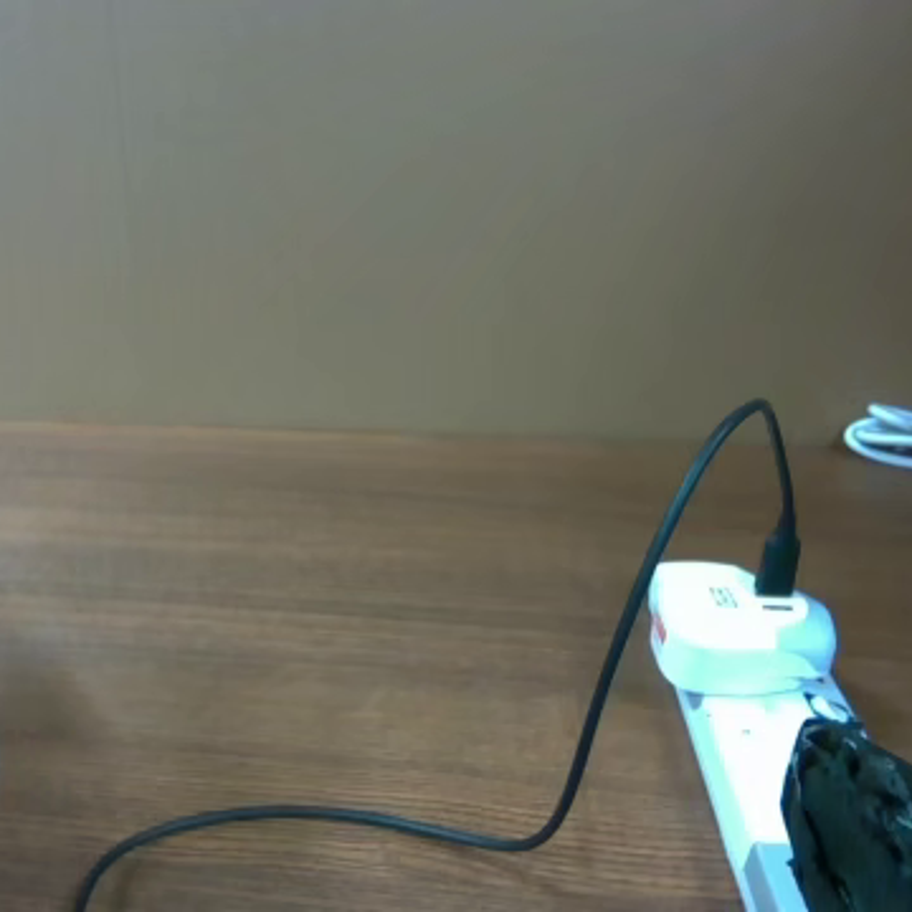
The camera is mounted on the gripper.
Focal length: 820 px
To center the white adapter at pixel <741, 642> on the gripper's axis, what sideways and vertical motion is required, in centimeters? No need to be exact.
14 centimeters to the right, then 13 centimeters down.
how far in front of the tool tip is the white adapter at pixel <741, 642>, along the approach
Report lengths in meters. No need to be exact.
0.20 meters.
